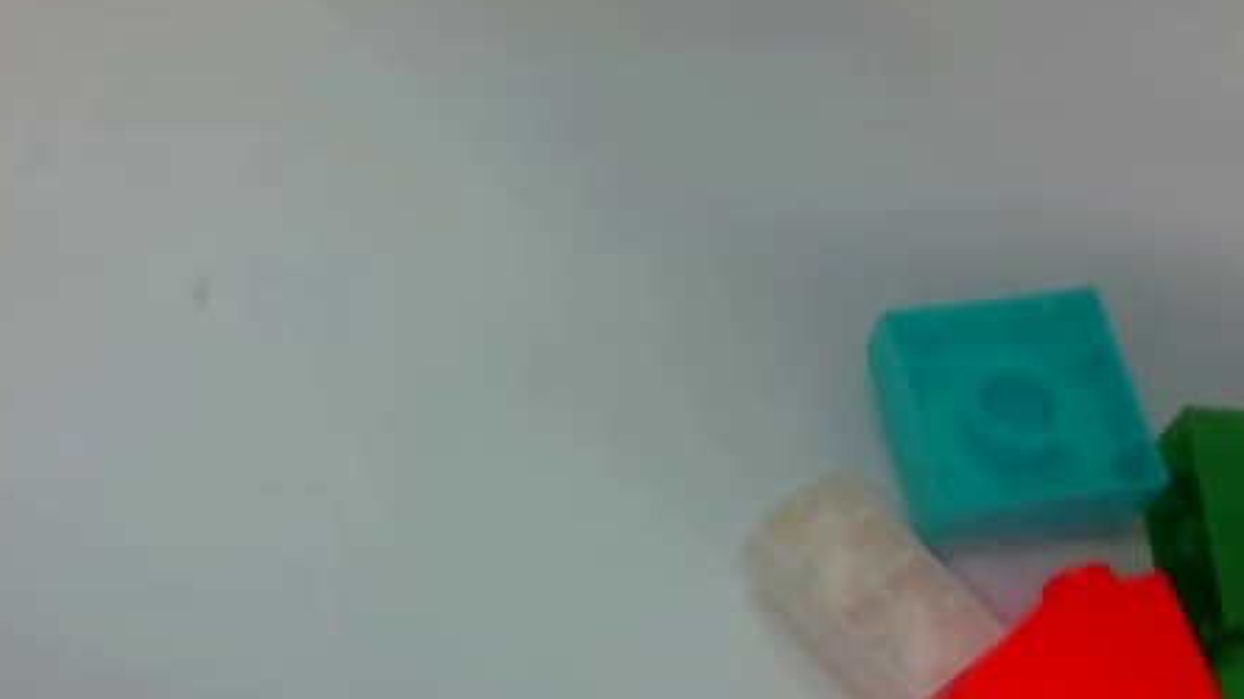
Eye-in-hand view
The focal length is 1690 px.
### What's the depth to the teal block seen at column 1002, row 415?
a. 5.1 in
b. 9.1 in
b.

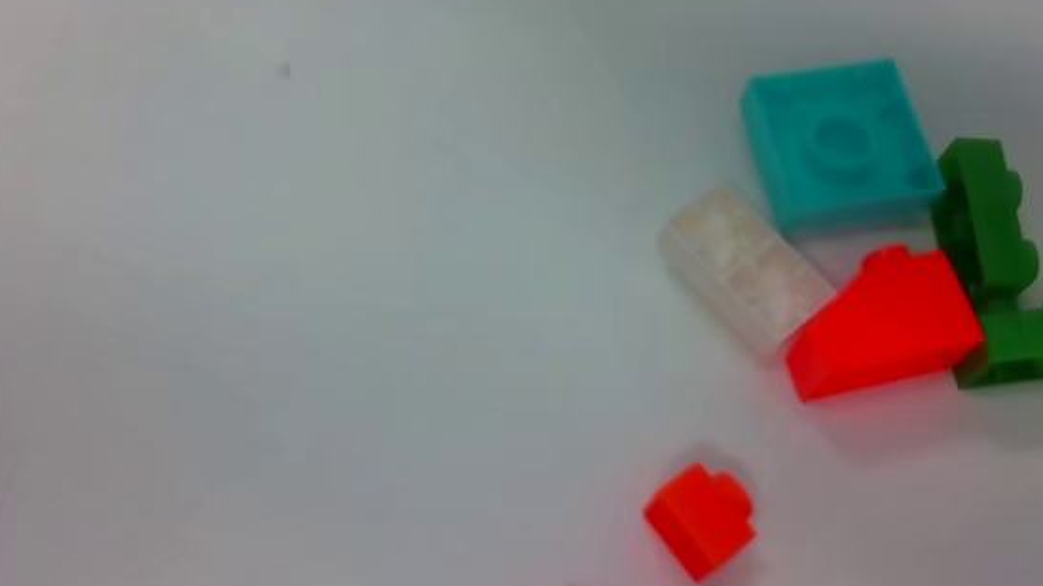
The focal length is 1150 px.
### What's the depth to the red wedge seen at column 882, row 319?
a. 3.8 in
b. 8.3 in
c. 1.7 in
b.

